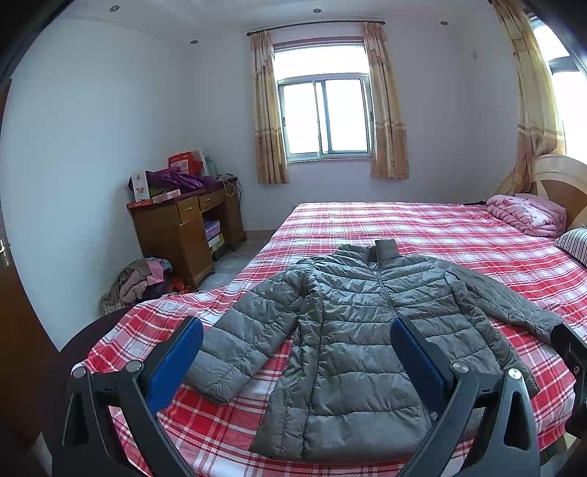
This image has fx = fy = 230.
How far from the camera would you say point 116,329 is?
0.45 m
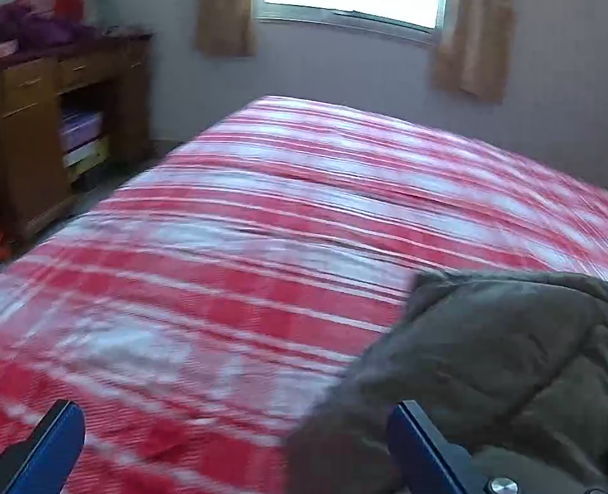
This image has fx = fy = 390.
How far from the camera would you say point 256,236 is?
0.42 m
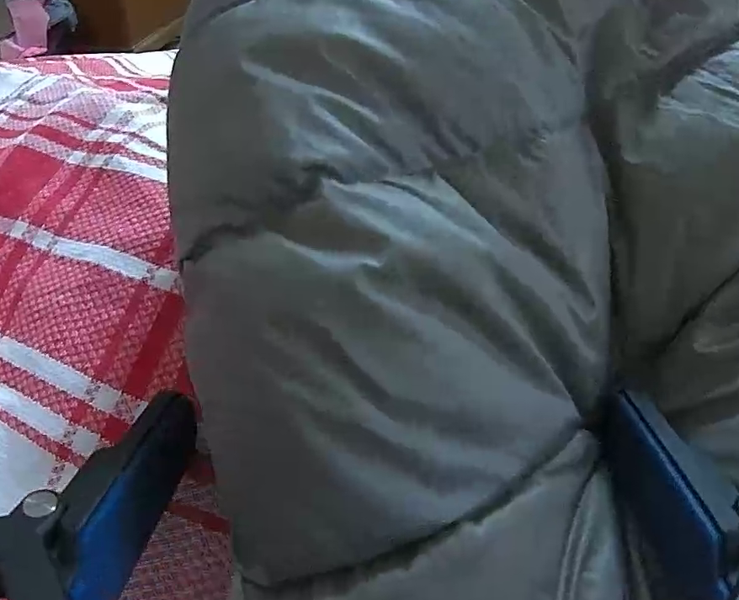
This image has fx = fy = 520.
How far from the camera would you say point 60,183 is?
0.18 m
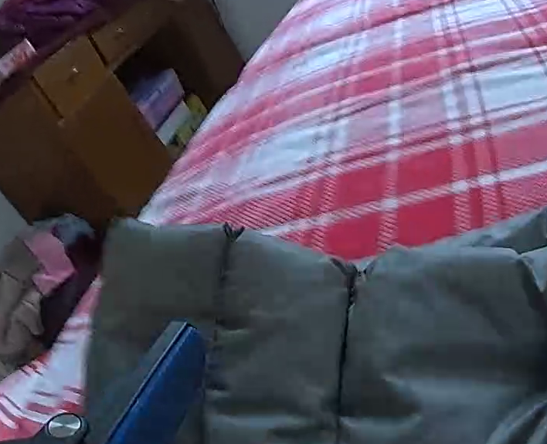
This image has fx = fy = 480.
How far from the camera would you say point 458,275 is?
0.12 m
